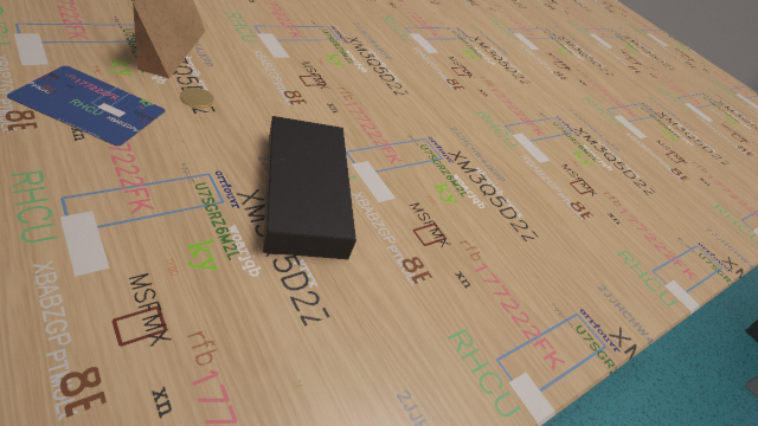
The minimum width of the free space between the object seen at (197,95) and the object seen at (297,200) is 5.5 centimeters.
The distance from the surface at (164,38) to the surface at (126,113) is 7.9 centimeters.
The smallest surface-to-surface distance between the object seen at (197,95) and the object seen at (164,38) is 1.9 centimeters.
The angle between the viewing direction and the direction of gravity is 47°.
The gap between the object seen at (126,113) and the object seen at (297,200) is 7.9 centimeters.
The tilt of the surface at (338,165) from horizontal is 0°.
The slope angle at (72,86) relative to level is 0°.
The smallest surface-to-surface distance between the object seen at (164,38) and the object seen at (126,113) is 3.1 centimeters.
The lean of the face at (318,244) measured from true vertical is 0°.
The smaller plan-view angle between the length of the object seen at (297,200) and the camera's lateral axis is 83°.
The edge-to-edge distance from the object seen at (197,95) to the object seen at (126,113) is 1.7 centimeters.
